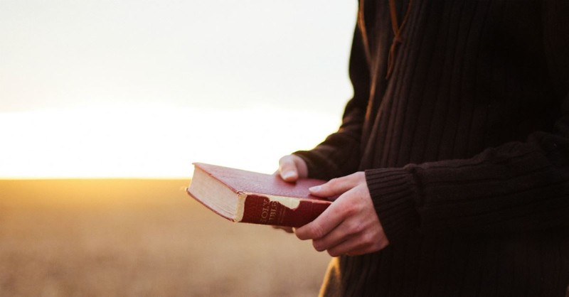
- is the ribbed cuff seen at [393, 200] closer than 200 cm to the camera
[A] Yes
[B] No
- A
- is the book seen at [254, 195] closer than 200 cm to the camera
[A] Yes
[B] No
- A
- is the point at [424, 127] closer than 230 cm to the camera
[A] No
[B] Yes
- B
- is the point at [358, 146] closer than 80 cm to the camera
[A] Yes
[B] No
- B
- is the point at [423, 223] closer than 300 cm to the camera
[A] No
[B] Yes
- B
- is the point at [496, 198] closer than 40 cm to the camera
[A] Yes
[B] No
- B
